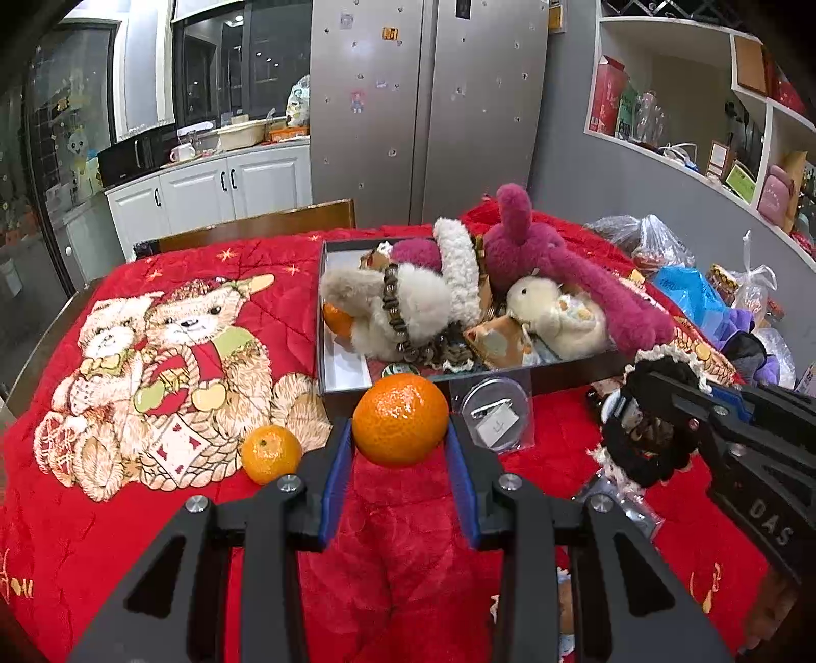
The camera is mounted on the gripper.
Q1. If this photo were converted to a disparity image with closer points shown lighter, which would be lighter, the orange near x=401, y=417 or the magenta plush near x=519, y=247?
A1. the orange

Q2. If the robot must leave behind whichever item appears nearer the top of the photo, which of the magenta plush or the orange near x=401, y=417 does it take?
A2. the orange

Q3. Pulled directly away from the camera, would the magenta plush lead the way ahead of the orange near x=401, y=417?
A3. yes

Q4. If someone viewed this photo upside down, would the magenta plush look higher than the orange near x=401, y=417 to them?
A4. no

